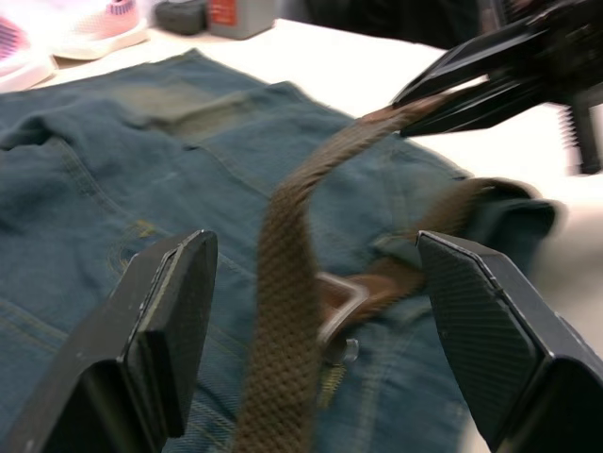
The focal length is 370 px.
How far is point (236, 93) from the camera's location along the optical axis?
416 mm

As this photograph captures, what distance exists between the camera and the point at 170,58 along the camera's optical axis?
1.656ft

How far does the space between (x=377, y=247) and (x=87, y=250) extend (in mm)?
180

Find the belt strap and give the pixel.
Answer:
(284, 302)

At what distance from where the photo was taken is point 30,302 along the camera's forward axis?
198mm

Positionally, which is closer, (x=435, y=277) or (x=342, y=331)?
(x=435, y=277)

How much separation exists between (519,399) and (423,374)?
12.4 cm

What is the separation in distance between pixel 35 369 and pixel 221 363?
0.085 m

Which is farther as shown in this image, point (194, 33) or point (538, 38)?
point (194, 33)

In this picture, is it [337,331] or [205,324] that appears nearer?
[205,324]

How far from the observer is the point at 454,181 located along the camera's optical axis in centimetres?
30.0

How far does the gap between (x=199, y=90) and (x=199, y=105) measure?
48 mm

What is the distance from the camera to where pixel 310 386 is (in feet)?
0.433

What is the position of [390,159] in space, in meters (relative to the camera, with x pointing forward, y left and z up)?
(0.328, -0.081, 0.059)

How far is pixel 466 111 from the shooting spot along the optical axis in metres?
0.172

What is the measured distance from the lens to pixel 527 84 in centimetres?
16.9

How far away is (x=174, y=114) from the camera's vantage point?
0.368m

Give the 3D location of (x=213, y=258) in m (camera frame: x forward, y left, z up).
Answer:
(0.093, 0.021, -0.008)
